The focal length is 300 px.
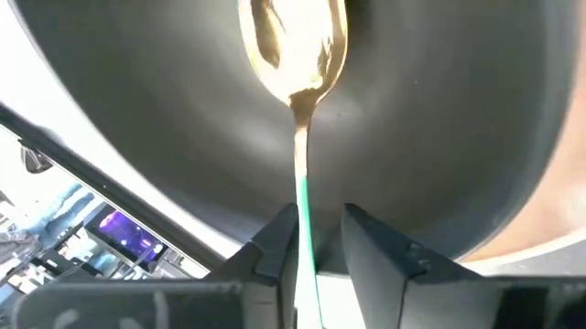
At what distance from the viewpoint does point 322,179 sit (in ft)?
0.42

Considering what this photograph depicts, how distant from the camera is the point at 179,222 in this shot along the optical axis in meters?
0.42

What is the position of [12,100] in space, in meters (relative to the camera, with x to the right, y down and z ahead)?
(-0.377, -0.089, 0.391)

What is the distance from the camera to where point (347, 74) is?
113mm

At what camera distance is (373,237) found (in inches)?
3.06

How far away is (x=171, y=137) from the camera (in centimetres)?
13.5

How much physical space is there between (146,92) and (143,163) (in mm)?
31

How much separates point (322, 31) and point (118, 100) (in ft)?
0.29

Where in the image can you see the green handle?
(305, 228)

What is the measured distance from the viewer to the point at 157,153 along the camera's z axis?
0.13 m

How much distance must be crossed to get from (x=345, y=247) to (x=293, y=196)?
4.3 cm

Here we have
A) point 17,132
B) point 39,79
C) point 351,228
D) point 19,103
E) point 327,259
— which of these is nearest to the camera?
point 351,228

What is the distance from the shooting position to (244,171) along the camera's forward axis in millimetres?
143

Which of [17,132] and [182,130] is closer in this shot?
[182,130]

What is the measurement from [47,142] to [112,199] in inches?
5.07

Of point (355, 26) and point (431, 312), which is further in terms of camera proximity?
point (355, 26)

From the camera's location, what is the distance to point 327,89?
109mm

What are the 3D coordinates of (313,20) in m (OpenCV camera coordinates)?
(0.006, -0.048, 0.096)
